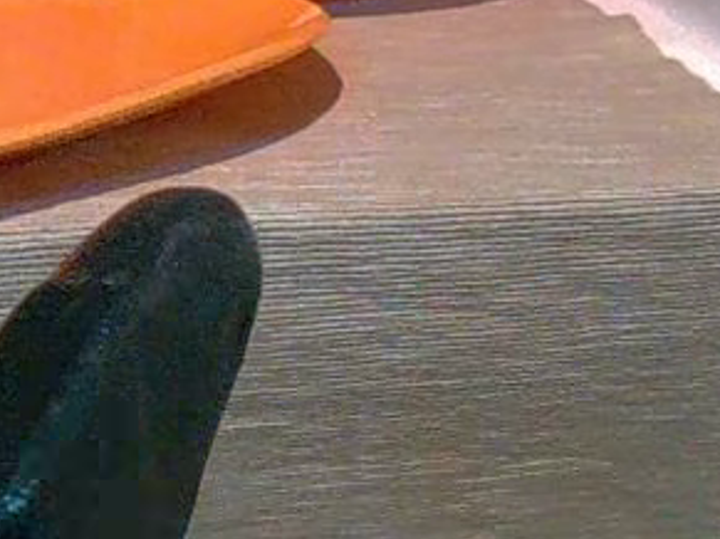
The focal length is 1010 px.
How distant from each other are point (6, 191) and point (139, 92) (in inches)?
1.29

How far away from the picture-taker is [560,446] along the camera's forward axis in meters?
0.231

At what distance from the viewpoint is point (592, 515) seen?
24.6 cm

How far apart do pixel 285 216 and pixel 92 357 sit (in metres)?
0.125

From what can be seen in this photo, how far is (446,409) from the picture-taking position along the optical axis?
0.722 feet

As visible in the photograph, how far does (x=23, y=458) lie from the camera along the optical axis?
0.064 m

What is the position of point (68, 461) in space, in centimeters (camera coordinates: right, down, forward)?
(-1.8, 1.2, 6.6)

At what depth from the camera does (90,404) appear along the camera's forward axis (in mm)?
69

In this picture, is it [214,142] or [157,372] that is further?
[214,142]

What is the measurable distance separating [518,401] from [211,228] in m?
0.139

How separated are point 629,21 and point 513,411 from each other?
0.505 ft

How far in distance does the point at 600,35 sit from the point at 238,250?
0.231 metres

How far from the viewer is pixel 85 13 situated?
32.1 centimetres

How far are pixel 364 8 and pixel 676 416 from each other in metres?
0.180

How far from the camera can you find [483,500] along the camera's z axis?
0.780 ft

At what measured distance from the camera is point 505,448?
229mm

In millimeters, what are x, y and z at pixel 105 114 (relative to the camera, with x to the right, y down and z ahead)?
(-45, -28, 187)

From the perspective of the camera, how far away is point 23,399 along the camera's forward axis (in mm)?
69

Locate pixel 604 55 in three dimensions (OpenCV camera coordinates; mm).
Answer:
(72, -63, 284)
